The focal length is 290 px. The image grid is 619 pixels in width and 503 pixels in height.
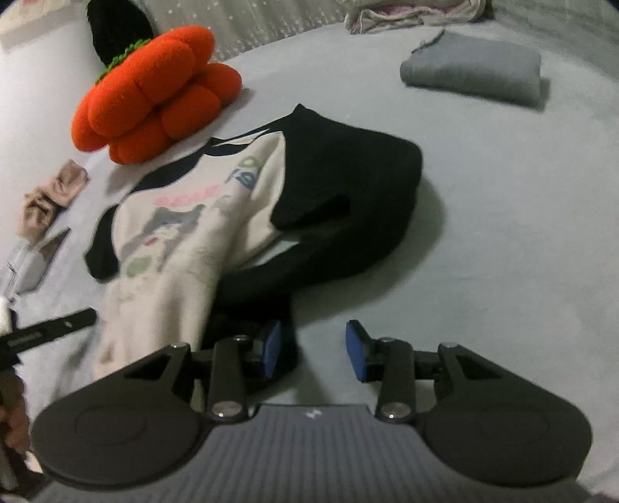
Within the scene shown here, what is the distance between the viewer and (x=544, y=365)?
11.0 cm

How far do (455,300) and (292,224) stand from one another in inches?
5.10

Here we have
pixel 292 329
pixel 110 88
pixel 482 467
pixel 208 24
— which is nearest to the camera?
pixel 482 467

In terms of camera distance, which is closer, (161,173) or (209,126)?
(161,173)

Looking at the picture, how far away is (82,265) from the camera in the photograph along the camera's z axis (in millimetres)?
347

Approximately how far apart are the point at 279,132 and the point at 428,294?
28.0 cm

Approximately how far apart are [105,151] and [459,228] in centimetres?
124.3

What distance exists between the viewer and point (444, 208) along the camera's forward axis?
19.9 centimetres

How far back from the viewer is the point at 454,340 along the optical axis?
140 mm

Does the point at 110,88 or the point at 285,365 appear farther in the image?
the point at 110,88

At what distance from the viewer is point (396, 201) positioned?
169 millimetres

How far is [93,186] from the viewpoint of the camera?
0.61 metres

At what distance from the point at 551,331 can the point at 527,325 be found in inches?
0.68

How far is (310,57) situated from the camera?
2.063 feet

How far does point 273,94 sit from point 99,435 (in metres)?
0.57

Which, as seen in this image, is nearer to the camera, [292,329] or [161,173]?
[292,329]

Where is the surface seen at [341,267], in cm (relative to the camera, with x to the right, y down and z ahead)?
(1.8, 0.7, 17.8)

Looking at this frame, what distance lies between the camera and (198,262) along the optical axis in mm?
188

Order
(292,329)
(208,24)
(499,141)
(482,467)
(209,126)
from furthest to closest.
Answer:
(208,24)
(209,126)
(499,141)
(292,329)
(482,467)

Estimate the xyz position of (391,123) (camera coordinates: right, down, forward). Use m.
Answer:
(0.091, -0.153, 0.296)

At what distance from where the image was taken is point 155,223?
27.8 centimetres

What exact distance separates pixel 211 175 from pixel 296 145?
120 mm

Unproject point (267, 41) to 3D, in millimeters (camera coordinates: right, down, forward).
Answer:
(-352, -1722, 1816)
